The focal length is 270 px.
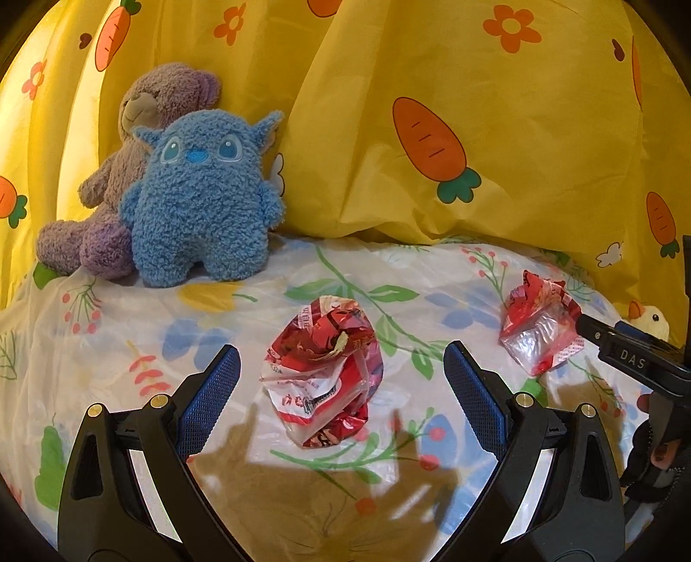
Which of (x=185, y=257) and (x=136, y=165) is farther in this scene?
(x=136, y=165)

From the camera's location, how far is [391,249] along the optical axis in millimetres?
328

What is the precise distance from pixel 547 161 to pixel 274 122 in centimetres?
33.7

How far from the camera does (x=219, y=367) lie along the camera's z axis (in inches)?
3.58

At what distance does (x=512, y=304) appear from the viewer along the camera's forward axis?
0.25 metres

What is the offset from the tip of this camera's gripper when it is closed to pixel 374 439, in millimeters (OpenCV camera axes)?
(22, 76, 23)

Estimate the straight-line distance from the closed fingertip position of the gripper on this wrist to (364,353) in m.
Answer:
0.03

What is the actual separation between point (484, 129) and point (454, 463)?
0.36 meters

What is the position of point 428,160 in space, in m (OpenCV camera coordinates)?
(0.117, -0.157, 0.321)

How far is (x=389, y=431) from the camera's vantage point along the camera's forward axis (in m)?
0.16

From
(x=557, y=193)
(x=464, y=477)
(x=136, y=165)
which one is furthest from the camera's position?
(x=136, y=165)

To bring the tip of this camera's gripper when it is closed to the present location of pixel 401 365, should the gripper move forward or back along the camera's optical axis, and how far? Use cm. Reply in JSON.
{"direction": "forward", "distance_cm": 7.7}

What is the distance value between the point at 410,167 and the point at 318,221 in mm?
144

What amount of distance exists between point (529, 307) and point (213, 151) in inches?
14.34

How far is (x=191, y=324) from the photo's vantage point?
21.0 centimetres

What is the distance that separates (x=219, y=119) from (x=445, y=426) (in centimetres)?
35.8

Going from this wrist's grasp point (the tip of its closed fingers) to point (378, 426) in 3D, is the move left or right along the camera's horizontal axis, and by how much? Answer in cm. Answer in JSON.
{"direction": "right", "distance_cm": 2.5}

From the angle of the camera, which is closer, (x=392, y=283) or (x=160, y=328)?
(x=160, y=328)

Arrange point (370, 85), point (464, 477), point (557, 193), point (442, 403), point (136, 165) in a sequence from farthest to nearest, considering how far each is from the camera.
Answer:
1. point (136, 165)
2. point (557, 193)
3. point (370, 85)
4. point (442, 403)
5. point (464, 477)

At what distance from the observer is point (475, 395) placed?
7.9 centimetres

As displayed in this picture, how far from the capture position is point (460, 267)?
313 millimetres

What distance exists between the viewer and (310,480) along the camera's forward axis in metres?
0.12

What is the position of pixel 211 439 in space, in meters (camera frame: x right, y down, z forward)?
(-0.087, 0.109, 0.135)

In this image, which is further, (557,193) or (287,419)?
(557,193)

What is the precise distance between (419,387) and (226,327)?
173 millimetres

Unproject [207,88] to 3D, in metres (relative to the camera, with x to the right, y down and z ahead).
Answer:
(-0.216, -0.300, 0.301)

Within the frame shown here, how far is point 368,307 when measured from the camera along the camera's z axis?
253 millimetres
